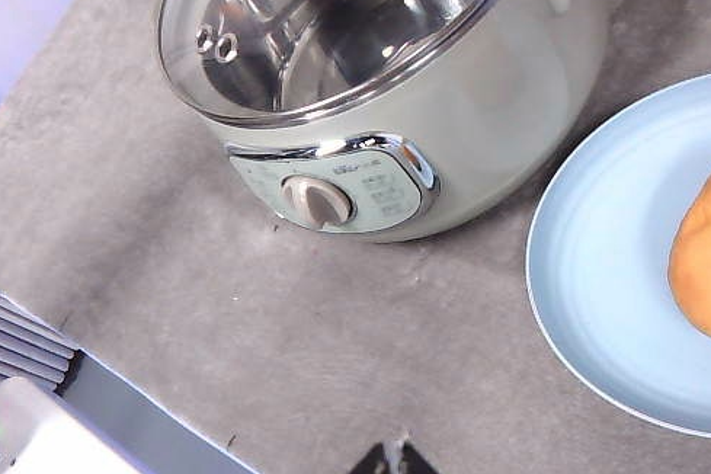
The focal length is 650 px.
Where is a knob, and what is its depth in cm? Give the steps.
Position in the image: (320, 204)
Edges: (283, 192), (350, 214)
Size in the image = √((350 - 283)² + (214 - 192)²) = 71 px
Real size ≈ 3.9 cm
Depth = focal length × real size / size in the image = 650 × 3.9 / 71 = 35.7 cm
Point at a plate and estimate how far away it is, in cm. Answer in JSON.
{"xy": [611, 208], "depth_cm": 37.0}
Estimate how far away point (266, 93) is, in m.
0.434
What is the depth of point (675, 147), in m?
0.366
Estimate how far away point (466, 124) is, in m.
0.326
